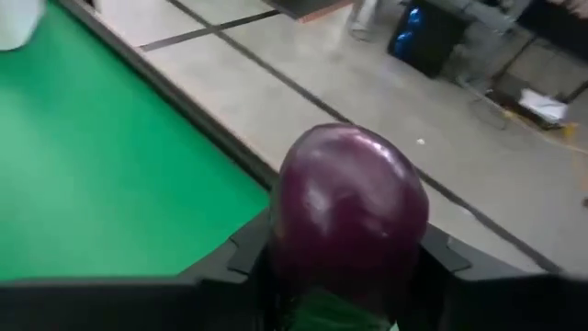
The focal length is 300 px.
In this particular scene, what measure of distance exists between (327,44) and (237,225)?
228.3 cm

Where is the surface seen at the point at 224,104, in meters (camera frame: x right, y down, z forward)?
(-0.375, -0.336, 1.621)

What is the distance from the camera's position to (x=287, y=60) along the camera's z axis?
2.042 metres

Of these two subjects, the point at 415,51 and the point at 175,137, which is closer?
the point at 175,137

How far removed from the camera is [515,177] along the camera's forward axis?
1795mm

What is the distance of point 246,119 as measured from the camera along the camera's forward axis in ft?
5.186

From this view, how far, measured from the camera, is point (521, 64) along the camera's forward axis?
2.369m

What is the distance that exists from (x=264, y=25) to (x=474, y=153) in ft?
5.734

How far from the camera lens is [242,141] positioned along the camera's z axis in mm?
348

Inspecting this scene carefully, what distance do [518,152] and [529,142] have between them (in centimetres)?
19.9

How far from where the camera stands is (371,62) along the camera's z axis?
2284 millimetres

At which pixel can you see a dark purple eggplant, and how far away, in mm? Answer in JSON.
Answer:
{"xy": [349, 203], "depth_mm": 64}

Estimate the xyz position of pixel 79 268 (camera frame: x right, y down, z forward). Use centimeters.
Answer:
(-17.2, 8.3, 23.7)

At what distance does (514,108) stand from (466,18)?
0.776 meters

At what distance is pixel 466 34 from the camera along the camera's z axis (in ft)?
7.468

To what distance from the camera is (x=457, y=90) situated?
2333mm

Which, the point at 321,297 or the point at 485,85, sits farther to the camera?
the point at 485,85

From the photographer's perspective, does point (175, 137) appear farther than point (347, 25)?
No
